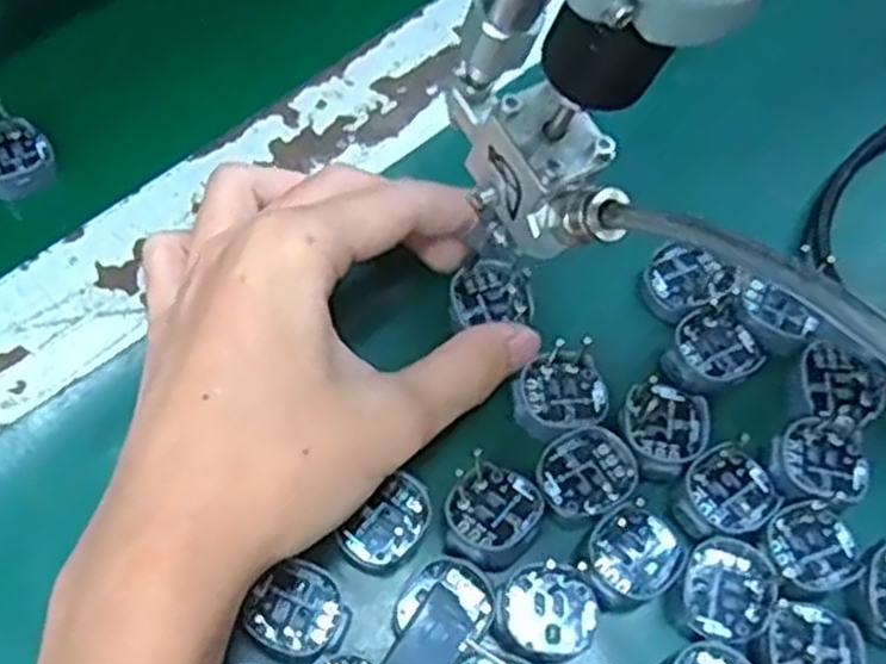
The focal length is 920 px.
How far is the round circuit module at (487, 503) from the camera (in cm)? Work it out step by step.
Edge pixels: (516, 472), (466, 558)
Actual size ~ 2.8 cm
Size in pixels = sqrt((516 - 466)**2 + (558 - 472)**2) = 99 px
Distance = focal length * actual size / size in pixels = 920 * 2.8 / 99 = 26.0 cm
